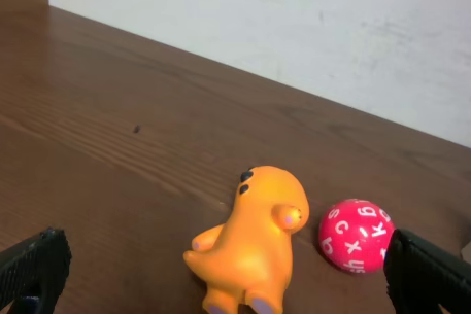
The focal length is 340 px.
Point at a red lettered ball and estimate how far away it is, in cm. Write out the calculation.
Pixel: (356, 237)
Edges: (343, 270), (364, 201)
Size in the image = √((364 − 343)² + (270 − 201)²) = 72 px
Real size ≈ 6.3 cm
Distance = focal length × real size / size in the image = 340 × 6.3 / 72 = 29.8 cm
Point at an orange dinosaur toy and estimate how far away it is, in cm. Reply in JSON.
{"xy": [256, 243], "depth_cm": 22.9}
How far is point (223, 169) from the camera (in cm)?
38.4
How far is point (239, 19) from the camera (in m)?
0.58
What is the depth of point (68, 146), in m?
0.36
